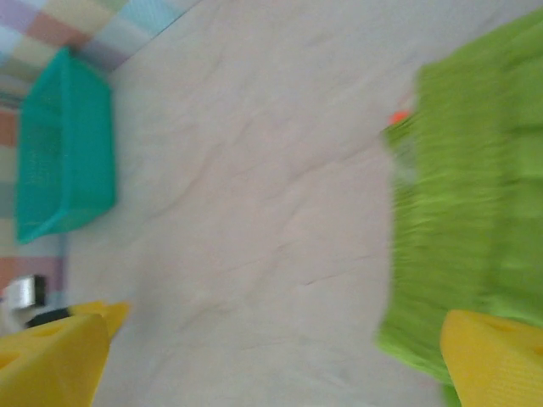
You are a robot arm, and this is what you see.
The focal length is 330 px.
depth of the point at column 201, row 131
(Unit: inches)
About 20.2 in from the camera.

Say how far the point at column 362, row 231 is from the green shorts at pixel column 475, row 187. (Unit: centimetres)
Around 13.9 cm.

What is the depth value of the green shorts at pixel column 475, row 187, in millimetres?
It's 207 mm away.

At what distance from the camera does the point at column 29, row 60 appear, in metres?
I'd estimate 0.687 m.

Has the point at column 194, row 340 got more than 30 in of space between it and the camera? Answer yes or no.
No

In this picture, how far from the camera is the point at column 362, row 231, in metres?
Estimated at 0.336 m.

